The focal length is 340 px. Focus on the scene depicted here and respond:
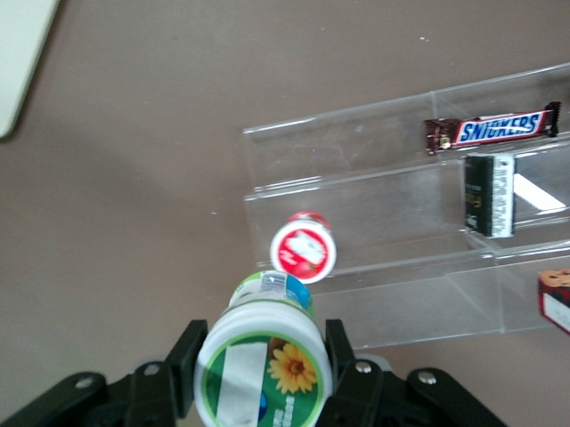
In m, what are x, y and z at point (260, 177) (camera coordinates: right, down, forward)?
(-0.039, -0.049, 0.462)

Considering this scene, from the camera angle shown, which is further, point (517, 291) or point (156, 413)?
point (517, 291)

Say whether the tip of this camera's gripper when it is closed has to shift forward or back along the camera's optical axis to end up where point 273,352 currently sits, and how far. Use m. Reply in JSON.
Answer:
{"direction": "back", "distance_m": 0.027}

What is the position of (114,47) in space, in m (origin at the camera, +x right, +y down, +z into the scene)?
(-0.234, -0.223, 0.455)

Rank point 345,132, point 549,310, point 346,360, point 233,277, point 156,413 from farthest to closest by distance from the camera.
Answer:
point 233,277, point 345,132, point 549,310, point 346,360, point 156,413

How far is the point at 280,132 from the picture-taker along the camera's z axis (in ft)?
1.48

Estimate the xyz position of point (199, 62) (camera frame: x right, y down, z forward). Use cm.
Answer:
(-11.8, -19.9, 44.8)

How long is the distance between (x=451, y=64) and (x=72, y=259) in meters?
0.59

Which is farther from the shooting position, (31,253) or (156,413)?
(31,253)

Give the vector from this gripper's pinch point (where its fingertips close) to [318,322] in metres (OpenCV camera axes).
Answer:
(0.038, 0.050, 0.173)

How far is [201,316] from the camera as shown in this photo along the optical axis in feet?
1.65

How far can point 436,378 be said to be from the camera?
3.78 inches

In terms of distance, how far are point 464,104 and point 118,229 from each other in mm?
496

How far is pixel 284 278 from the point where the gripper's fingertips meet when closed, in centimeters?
4.3

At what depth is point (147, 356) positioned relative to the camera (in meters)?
0.52

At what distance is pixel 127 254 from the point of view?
1.633ft

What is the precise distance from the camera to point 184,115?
46.0 cm

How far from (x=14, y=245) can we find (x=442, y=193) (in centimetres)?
59.9

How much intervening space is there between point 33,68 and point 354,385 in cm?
57.9

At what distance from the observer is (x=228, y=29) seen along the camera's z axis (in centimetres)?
43.8

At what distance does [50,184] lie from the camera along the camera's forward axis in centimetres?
49.2

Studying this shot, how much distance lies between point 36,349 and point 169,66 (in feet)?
1.58

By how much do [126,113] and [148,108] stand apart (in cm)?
3.2

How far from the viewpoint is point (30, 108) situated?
0.48 meters

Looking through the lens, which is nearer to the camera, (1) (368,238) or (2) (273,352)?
(2) (273,352)

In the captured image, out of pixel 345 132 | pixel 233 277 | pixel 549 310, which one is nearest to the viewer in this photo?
pixel 549 310

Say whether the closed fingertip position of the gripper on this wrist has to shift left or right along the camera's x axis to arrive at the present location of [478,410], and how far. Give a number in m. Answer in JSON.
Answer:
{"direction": "right", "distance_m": 0.057}
